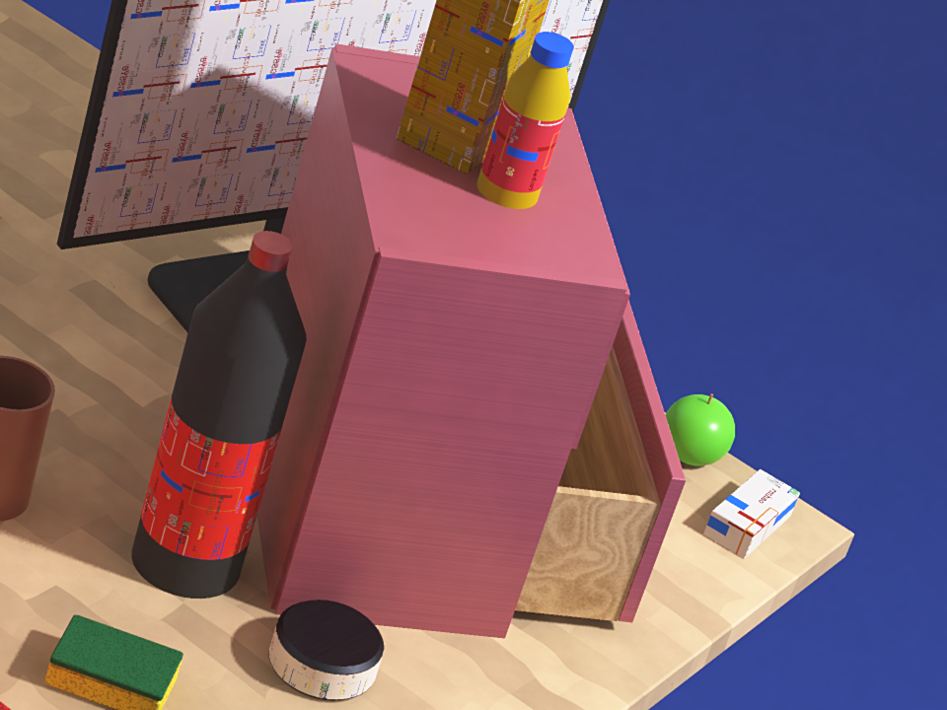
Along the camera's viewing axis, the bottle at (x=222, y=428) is 8.0 ft out.
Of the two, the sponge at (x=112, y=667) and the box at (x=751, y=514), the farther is the box.
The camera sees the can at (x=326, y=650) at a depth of 8.1 ft.
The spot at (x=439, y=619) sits 8.4 ft from the camera.
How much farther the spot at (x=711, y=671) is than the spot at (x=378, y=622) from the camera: 4.5 ft.
